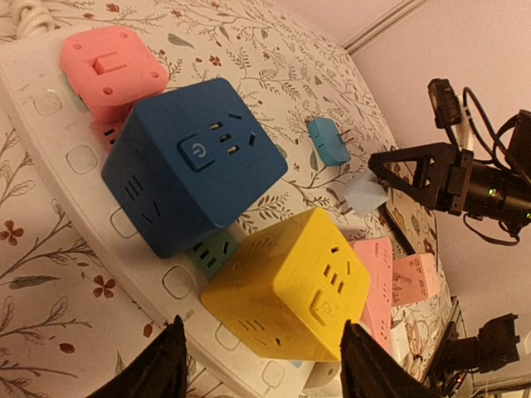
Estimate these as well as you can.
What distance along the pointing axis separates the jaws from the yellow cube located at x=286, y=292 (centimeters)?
1.8 cm
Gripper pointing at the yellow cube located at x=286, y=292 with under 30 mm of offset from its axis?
yes
